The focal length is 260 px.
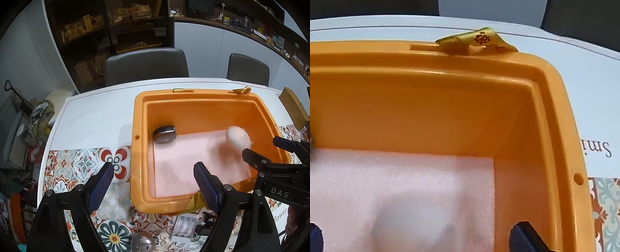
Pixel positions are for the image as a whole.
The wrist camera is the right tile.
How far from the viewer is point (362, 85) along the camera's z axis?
189 millimetres

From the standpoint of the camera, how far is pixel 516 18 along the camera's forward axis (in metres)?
0.891

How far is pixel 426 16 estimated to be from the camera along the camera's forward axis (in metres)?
0.455

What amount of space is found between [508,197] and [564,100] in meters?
0.096

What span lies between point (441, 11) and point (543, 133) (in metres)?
0.773

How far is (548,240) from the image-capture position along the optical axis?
0.134 metres

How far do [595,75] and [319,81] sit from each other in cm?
44.0

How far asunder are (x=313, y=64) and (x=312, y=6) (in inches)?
14.61

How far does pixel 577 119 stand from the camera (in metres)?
0.364

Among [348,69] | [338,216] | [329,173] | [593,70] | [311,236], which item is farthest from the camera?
[593,70]

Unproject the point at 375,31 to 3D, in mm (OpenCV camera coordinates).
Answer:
(-146, -165, 414)

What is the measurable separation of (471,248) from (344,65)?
0.195 m

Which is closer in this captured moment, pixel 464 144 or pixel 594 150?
pixel 464 144

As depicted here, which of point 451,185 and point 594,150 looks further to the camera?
point 594,150

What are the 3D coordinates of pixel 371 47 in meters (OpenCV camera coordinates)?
(-0.064, -0.057, 0.173)

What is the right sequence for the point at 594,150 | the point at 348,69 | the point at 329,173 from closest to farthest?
the point at 348,69 → the point at 329,173 → the point at 594,150

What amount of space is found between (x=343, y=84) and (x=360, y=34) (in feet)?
0.876

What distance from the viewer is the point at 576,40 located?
48.7 cm

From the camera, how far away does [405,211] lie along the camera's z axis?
0.242m

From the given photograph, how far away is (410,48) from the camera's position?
0.176 m

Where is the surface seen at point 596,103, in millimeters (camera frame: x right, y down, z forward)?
(218, -42, 394)

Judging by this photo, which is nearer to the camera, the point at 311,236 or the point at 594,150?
the point at 311,236

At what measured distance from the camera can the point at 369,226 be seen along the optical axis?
228mm
